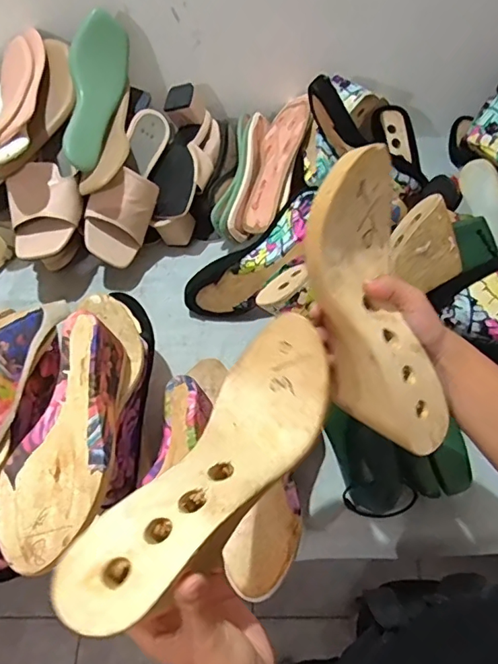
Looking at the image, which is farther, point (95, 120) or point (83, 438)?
point (95, 120)

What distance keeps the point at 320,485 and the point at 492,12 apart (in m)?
0.722

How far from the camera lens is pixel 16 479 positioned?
376 millimetres

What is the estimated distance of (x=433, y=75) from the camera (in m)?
0.825

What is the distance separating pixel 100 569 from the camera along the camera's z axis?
274 millimetres

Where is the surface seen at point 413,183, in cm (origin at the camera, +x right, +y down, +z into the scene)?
(24.6, -22.2, 74.0)

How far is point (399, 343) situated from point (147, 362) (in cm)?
29.2

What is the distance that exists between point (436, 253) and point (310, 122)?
0.302m

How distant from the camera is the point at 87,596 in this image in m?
0.262

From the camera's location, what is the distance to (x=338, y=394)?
42.6cm

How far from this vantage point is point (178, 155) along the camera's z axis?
76.5 cm

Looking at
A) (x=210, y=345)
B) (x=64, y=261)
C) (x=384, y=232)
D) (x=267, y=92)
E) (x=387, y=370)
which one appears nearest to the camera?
(x=387, y=370)

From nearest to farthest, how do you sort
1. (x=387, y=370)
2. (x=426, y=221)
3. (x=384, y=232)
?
(x=387, y=370) < (x=384, y=232) < (x=426, y=221)

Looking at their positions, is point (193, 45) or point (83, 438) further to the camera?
point (193, 45)

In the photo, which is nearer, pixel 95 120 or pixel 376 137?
pixel 95 120

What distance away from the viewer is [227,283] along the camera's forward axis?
2.190 ft

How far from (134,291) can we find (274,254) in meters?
0.233

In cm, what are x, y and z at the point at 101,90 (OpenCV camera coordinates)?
(-21.2, -34.8, 71.3)

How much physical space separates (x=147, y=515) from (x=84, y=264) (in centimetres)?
56.5

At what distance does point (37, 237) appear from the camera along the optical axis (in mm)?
688

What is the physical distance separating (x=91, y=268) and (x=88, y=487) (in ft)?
1.528

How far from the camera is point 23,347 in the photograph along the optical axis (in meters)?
0.468

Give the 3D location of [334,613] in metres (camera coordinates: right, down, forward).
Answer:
(0.207, 0.685, 1.202)
